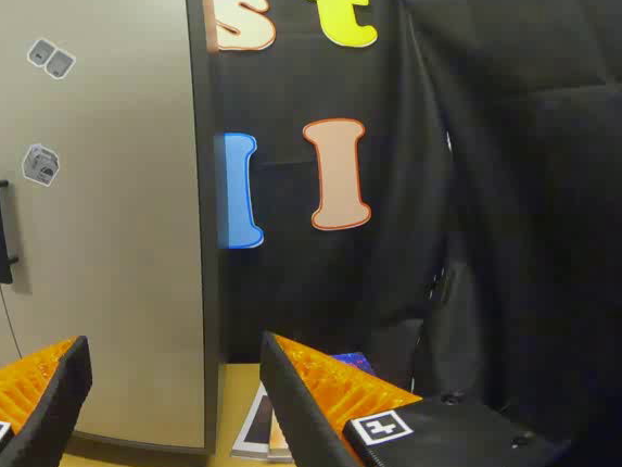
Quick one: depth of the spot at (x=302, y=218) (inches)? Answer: approximately 35.4 in
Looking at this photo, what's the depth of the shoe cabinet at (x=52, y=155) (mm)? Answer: approximately 263 mm
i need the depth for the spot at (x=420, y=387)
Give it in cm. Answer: approximately 92.6 cm
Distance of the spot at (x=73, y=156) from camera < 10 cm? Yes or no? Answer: no
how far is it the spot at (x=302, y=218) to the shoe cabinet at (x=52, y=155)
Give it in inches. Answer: approximately 26.7 in
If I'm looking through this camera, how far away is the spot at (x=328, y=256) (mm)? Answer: approximately 949 mm
